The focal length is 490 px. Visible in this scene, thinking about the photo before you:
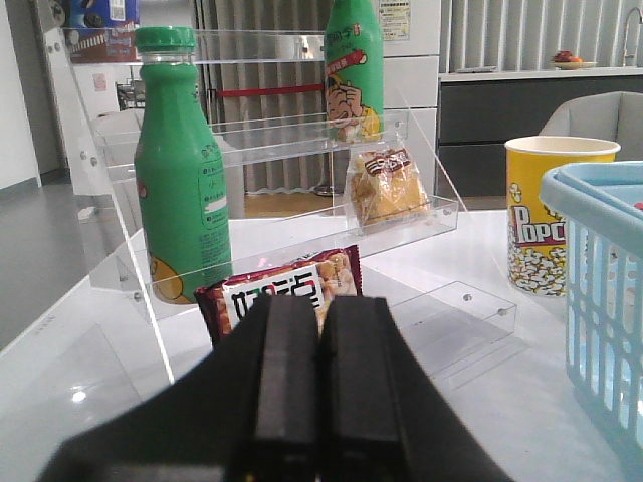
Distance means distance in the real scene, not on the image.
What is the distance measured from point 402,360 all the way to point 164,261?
316mm

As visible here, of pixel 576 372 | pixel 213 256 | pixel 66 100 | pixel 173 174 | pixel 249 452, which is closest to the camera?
pixel 249 452

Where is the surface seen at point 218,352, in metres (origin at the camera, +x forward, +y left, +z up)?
(0.088, 0.019, -0.024)

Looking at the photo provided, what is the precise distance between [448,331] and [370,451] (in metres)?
0.49

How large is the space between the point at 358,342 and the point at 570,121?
1800 mm

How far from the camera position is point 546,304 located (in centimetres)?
58.2

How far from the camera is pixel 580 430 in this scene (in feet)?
1.25

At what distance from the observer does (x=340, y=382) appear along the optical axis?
0.08 meters

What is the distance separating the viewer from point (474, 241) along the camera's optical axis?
79.9cm

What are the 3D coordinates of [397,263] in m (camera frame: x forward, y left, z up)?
(0.721, -0.110, -0.066)

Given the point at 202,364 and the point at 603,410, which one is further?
the point at 603,410

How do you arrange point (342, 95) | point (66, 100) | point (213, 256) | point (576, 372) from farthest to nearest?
point (342, 95) → point (66, 100) → point (576, 372) → point (213, 256)

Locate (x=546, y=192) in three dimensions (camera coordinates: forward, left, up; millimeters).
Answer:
(379, -171, 20)

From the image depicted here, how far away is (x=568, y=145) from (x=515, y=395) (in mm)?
333

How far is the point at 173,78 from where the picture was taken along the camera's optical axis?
350mm

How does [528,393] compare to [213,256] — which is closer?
[213,256]

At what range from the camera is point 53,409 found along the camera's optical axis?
0.43 m

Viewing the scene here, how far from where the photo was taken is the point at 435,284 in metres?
0.65

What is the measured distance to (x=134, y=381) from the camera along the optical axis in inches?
18.40

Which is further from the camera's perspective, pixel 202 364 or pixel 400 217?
pixel 400 217

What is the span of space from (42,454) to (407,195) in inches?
15.47

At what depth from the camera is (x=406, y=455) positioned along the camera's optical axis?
6.7 centimetres

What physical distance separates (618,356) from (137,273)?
1.119 ft
